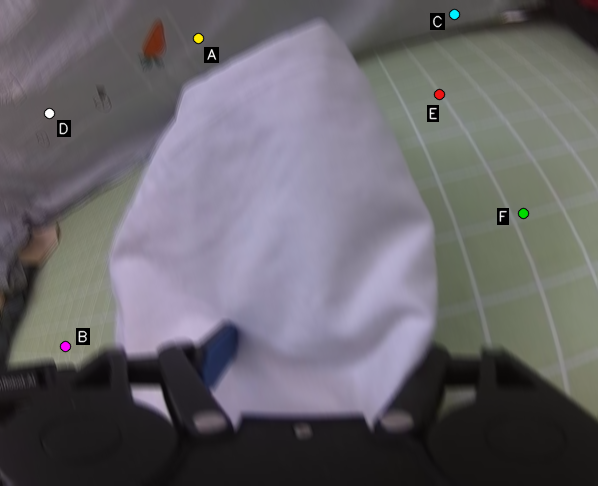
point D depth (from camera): 38 centimeters
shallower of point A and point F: Point F
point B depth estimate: 31 centimeters
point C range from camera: 27 centimeters
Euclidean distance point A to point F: 39 centimeters
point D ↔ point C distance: 62 centimeters
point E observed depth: 25 centimeters
